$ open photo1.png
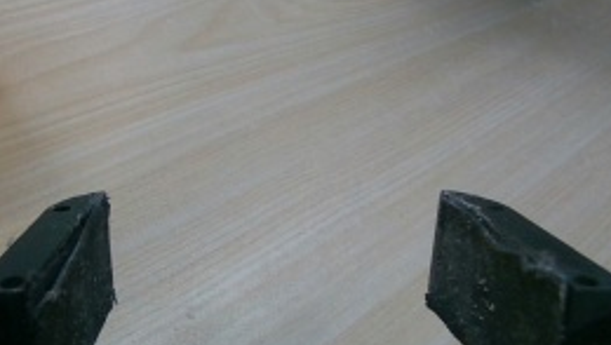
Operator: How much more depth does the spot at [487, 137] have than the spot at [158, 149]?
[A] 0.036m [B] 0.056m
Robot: [B]
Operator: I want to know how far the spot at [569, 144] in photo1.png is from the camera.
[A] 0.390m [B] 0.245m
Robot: [B]
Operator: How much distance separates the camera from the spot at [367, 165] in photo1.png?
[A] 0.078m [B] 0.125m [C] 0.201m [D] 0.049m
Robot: [C]
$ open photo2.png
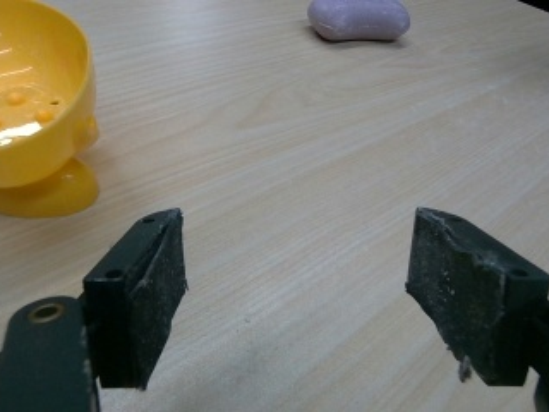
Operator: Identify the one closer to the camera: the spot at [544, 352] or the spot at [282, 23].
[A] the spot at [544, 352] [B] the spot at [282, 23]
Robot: [A]
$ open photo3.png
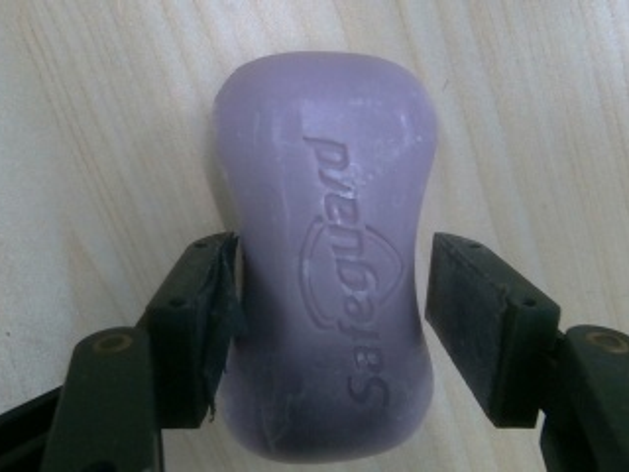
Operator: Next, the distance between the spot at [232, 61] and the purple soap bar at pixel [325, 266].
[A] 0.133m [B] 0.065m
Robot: [B]
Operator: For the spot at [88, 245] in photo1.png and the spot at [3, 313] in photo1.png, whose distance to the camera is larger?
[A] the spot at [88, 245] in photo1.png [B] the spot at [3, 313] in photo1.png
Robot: [A]
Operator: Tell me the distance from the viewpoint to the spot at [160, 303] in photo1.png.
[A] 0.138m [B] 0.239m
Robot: [A]
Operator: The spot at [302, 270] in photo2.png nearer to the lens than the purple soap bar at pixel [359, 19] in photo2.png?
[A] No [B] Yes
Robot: [B]
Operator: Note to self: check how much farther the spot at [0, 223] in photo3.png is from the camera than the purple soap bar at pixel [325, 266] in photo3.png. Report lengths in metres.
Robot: 0.021m.
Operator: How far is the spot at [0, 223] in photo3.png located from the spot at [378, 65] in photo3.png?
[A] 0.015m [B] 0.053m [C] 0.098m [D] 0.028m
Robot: [C]
